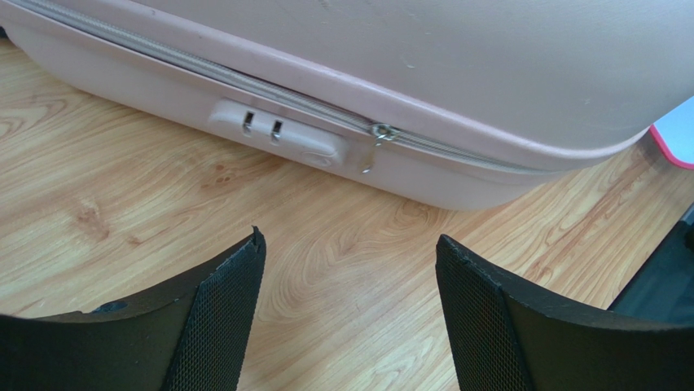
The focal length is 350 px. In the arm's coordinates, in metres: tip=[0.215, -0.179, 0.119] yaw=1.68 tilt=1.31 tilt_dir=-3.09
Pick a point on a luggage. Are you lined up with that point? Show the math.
Luggage: at (489, 65)
Where the gripper would land if lowered straight down: (316, 289)
Error right in the image: about 0.047 m
Error up in the image: about 0.064 m
Image right, in the arm's axes = (cos(yaw), sin(yaw)) = (cos(1.68), sin(1.68)) = (-0.109, 0.994)
Image up, in the arm's axes = (-sin(yaw), cos(yaw)) = (-0.994, -0.109)
Move = error right * image right + error up * image up = 0.047 * (-0.109, 0.994) + 0.064 * (-0.994, -0.109) = (-0.069, 0.040) m
Target = tip + move = (0.215, -0.179) + (-0.069, 0.040) = (0.146, -0.139) m
Length of the move = sqrt((-0.069)^2 + 0.040^2) = 0.080 m
Lined up (within 0.02 m)? 0.080 >= 0.02, so no
